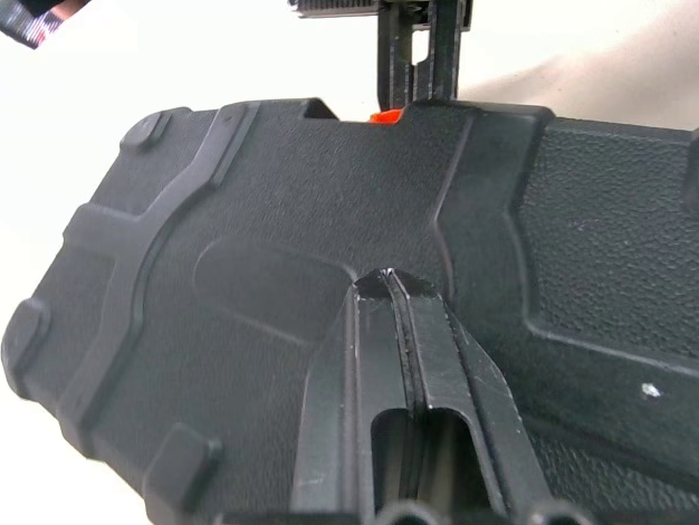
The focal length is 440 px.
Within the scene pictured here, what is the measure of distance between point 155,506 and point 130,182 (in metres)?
0.113

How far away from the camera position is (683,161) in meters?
0.094

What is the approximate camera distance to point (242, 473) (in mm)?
98

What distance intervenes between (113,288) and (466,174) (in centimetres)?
11.9

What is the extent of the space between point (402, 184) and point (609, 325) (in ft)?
0.187

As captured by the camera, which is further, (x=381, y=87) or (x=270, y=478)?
(x=381, y=87)

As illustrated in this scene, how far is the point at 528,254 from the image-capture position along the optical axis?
97 millimetres

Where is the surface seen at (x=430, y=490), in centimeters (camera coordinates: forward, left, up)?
(6.4, -1.2, -3.4)

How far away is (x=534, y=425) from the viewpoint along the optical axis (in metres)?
0.084

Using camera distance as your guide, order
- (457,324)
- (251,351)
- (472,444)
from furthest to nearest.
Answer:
(251,351) > (457,324) > (472,444)

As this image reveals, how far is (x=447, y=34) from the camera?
153 mm

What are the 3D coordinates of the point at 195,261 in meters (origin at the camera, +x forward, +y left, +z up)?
(0.131, 0.046, 0.000)

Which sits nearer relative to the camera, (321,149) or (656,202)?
(656,202)

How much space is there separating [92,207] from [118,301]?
0.048 m

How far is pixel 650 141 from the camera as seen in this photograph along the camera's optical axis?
98 millimetres

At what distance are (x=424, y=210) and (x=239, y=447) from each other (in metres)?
0.071

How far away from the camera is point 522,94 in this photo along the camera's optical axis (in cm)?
17.8

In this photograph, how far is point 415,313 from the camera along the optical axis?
7.4 centimetres

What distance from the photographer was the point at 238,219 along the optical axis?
0.131 metres

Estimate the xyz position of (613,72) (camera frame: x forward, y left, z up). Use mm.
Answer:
(167, -101, 73)

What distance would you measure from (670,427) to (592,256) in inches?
1.37

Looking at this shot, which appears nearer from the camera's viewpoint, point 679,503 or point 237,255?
point 679,503

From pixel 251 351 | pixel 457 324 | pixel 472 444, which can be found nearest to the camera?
pixel 472 444
